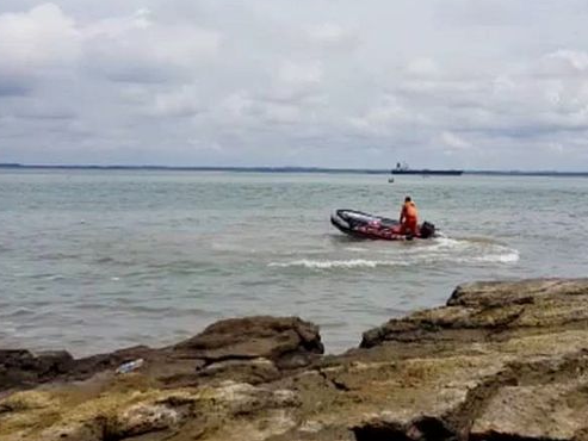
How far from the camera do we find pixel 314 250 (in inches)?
1211

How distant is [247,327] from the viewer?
10350mm

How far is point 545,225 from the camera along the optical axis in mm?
48060

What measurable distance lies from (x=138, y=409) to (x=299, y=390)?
1197mm

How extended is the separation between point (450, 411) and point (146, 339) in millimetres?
9287

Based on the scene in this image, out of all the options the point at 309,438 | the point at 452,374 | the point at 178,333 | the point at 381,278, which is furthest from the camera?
the point at 381,278

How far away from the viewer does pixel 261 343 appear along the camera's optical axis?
977 centimetres

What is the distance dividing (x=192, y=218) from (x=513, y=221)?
17.8 meters

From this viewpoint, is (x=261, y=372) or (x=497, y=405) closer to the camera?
(x=497, y=405)

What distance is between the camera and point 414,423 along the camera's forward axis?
5747 mm

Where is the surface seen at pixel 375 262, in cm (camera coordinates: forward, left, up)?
(2652, -227, -118)

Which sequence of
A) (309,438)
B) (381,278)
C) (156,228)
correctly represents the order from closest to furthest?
(309,438) < (381,278) < (156,228)

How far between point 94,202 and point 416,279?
53.8m

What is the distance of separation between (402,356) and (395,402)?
1.91 meters

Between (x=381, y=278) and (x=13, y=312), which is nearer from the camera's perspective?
(x=13, y=312)

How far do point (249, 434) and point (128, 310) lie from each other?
12.2 m

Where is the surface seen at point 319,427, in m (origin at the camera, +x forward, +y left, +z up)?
(5.70, -0.15, -1.24)

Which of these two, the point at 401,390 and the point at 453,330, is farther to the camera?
the point at 453,330

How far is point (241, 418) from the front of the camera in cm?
585

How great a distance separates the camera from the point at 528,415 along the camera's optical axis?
19.6ft

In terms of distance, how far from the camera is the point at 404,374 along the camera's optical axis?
22.1 ft

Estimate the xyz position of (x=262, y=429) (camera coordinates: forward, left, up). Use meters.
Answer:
(5.68, 0.19, -1.25)

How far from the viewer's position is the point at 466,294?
10.4m
